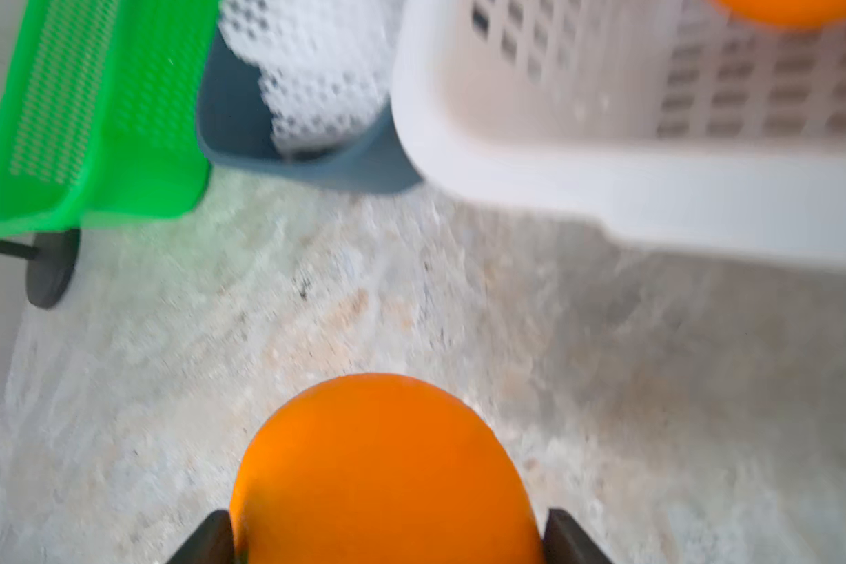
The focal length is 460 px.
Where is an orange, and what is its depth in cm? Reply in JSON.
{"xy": [386, 531], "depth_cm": 7.7}
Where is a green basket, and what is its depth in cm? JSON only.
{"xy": [96, 159], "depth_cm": 29.8}
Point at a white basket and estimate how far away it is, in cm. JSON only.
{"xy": [611, 44], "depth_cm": 17.5}
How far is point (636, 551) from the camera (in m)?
0.162
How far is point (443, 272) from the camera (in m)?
0.231
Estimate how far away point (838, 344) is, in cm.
14.1
